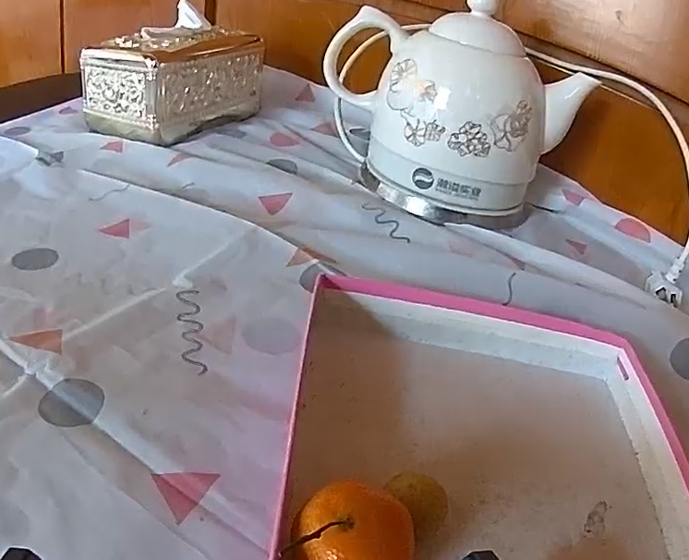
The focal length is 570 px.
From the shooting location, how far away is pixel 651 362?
13.65 inches

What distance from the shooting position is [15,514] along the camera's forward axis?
0.17 m

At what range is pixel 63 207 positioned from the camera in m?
0.39

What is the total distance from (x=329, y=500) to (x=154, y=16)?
0.81m

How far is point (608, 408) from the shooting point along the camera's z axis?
292mm

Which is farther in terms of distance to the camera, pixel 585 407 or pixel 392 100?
pixel 392 100

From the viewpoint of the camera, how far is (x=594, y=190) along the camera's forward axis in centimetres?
54.1

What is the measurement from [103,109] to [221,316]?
34.4 centimetres

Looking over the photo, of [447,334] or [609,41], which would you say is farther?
[609,41]

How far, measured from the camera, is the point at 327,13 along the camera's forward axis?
638 millimetres

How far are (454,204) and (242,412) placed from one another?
0.28 metres

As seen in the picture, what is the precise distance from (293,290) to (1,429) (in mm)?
180

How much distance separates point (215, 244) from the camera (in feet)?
1.17

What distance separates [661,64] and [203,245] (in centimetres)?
45.4

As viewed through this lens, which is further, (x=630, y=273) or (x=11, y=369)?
(x=630, y=273)

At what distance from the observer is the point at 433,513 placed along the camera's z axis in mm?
192

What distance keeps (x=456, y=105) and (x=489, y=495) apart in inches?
11.91

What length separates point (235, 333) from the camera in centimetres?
29.0

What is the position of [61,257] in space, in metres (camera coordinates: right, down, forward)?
(-0.176, -0.020, 0.328)

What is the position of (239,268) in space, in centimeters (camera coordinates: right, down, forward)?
(-6.3, -0.7, 34.1)

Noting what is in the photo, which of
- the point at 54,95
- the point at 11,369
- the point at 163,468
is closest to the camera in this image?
the point at 163,468

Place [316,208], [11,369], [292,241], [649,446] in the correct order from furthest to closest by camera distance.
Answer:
[316,208] > [292,241] > [649,446] > [11,369]

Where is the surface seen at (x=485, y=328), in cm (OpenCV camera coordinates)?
(7.8, 2.4, 30.5)
